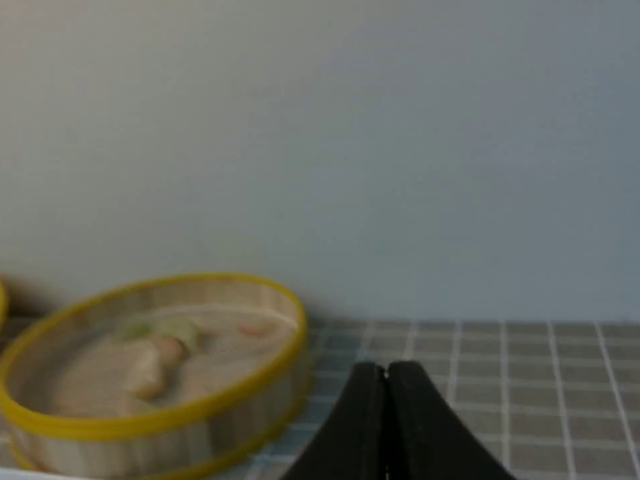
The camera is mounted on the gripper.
From the lens, the spot at (x=519, y=212) is about 58.8 cm away.
From the lens, the spot at (x=123, y=317) is about 66.8 cm away.
Of the spot at (x=457, y=47) and the spot at (x=11, y=310), the one in front from the camera's view is the spot at (x=457, y=47).
The estimated depth of the spot at (x=5, y=158) from the camera is 69.4 cm.
The spot at (x=315, y=121) sits deeper in the scene than the spot at (x=285, y=458), by 11.0 cm.
The 3D distance between the spot at (x=315, y=121) and the spot at (x=285, y=458) comes to 31.1 cm.
